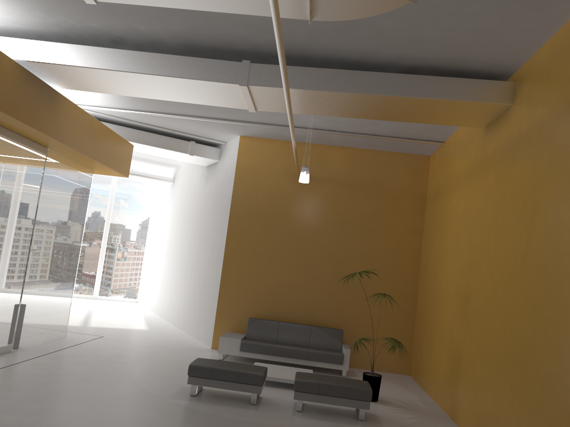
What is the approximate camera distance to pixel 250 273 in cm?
1032

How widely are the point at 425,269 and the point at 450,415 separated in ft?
10.3

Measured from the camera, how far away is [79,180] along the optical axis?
30.7 feet

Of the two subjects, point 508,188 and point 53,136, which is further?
point 53,136

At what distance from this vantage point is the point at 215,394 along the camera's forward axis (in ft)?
22.2

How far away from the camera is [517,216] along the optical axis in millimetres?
5493

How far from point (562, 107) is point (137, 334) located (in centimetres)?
925

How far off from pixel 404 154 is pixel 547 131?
17.9 feet

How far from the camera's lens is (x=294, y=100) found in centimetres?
662

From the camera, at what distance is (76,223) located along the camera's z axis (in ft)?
30.9

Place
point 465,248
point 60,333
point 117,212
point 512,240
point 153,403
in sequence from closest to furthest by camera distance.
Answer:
point 512,240 → point 153,403 → point 465,248 → point 60,333 → point 117,212

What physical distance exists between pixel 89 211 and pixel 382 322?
1114 centimetres

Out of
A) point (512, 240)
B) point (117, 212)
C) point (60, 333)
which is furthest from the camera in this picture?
point (117, 212)

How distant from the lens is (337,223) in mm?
10346

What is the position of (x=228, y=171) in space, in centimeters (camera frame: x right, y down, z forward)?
(-125, -92, 1099)

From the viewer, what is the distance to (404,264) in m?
10.2

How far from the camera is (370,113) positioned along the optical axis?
6.85 m

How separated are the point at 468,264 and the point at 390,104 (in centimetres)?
254

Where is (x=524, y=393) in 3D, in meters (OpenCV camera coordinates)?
(2.32, 1.74, 4.83)

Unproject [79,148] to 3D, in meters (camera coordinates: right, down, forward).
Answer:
(-3.39, -1.07, 8.20)

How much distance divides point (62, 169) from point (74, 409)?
182 inches

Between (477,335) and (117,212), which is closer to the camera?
(477,335)
